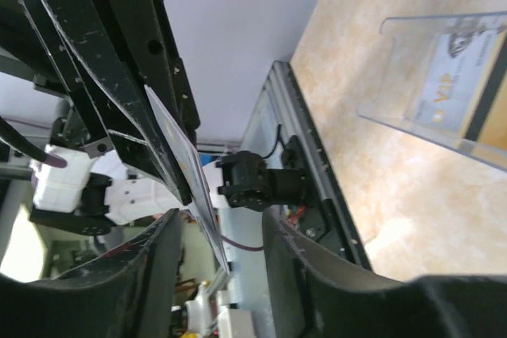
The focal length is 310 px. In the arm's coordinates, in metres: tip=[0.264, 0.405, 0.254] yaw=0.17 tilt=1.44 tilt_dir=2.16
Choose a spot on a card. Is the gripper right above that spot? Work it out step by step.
Card: pixel (189, 163)
Where the gripper would land: right of the image
Error right in the image ~ 0.009 m (measured in the arm's xy plane; from this camera angle, the point appears left of the landing spot)
Error up in the image ~ 0.021 m
Image right, in the arm's axes = (cos(yaw), sin(yaw)) = (cos(0.17), sin(0.17)) = (0.986, 0.169)
Image up, in the arm's axes = (-sin(yaw), cos(yaw)) = (-0.169, 0.986)
Move = error right * image right + error up * image up = 0.009 * (0.986, 0.169) + 0.021 * (-0.169, 0.986) = (0.005, 0.022) m
Goal = tip + move = (0.264, 0.405) + (0.005, 0.022) = (0.269, 0.427) m
Distance to move = sqrt(0.005**2 + 0.022**2) = 0.023 m
Lined up (within 0.02 m)? 0.023 >= 0.02, so no
